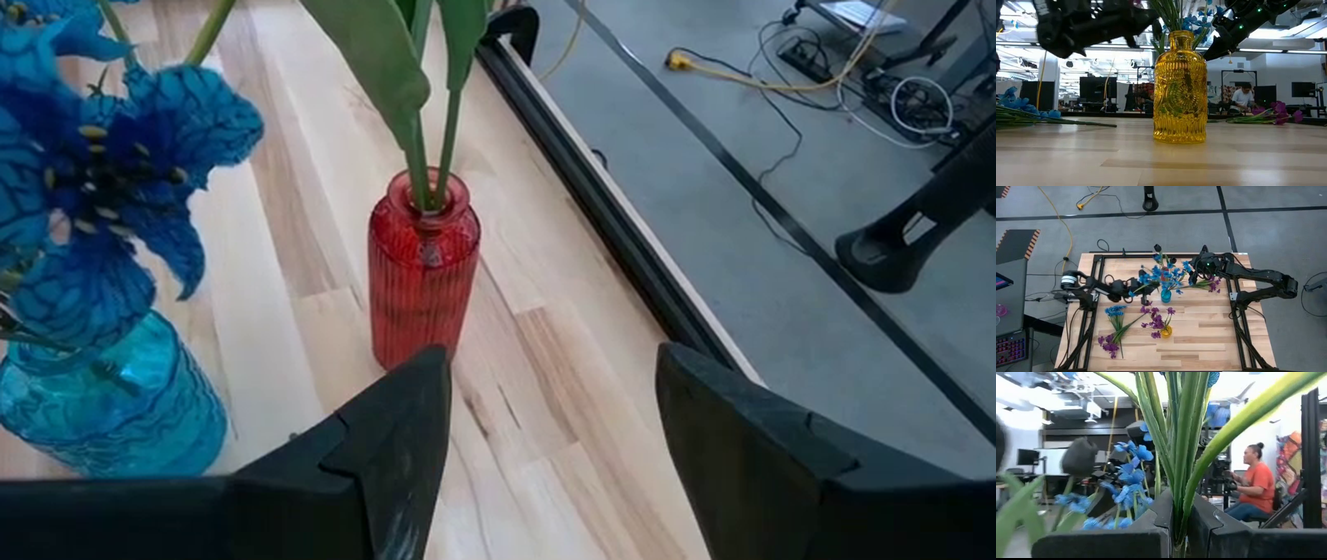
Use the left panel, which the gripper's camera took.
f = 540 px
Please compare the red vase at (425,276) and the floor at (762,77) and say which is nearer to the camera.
The red vase is the nearer one.

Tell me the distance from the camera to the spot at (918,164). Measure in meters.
It's 2.26m away.

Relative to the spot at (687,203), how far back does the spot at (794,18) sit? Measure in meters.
1.07m, approximately.

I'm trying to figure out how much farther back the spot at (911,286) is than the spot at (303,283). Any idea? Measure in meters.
1.39m behind.

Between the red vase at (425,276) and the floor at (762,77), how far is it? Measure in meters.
The distance is about 2.75m.

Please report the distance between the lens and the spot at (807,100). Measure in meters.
That's 2.43m.

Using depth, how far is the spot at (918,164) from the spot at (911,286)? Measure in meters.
About 0.87m, straight-line.

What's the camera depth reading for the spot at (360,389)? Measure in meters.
Approximately 0.31m.

